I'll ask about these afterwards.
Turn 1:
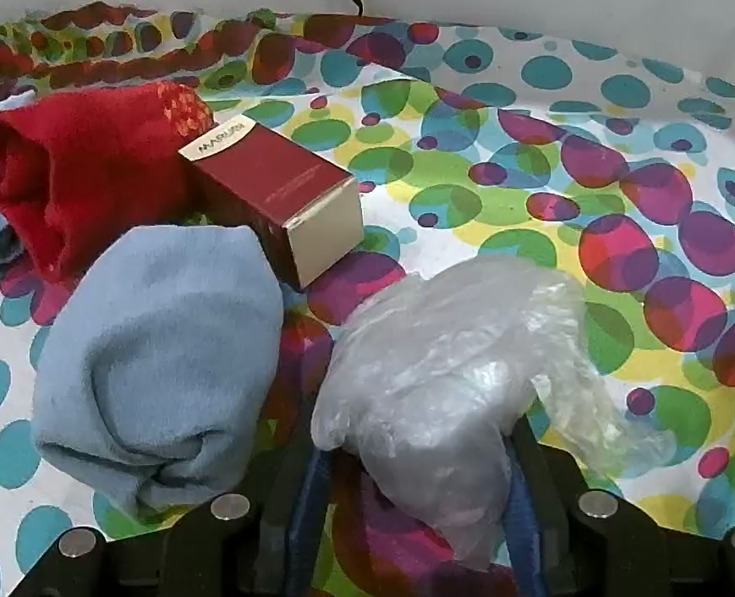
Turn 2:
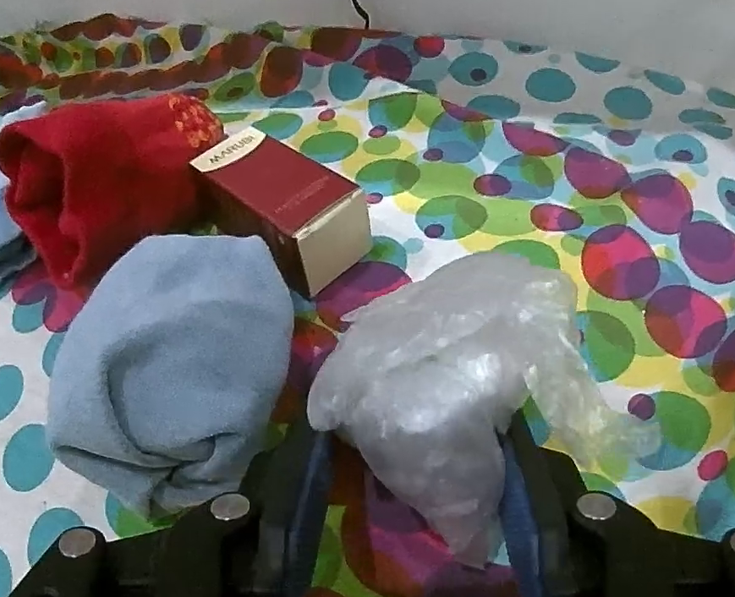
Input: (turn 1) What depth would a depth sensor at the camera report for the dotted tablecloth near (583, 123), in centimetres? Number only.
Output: 19.5
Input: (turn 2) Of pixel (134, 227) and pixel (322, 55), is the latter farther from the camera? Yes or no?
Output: yes
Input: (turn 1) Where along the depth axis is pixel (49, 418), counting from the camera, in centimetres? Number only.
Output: 10.1
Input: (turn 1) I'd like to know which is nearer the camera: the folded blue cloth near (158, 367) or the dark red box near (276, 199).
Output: folded blue cloth
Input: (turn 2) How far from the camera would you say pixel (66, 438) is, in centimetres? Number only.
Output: 10.3
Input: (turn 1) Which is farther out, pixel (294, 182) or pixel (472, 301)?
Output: pixel (294, 182)
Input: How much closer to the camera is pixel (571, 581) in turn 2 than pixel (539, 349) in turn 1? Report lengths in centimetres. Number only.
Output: 3.9
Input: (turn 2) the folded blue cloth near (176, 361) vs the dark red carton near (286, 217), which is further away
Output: dark red carton
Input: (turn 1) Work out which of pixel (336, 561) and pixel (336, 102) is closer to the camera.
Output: pixel (336, 561)
